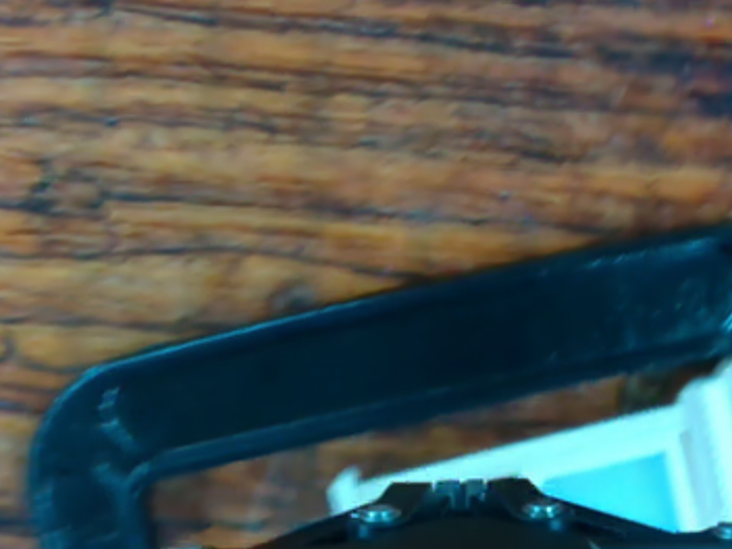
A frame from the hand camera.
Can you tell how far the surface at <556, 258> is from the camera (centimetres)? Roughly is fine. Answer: The depth is 32 centimetres.
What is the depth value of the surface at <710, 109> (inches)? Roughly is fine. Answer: Roughly 13 inches from the viewpoint.
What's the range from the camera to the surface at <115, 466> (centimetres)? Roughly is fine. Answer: I'd estimate 35 centimetres.
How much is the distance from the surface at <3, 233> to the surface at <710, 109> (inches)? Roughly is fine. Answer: I'd say 10 inches.
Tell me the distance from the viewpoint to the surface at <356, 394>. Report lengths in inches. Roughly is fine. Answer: Somewhere near 13 inches.
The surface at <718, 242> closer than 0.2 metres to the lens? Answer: no
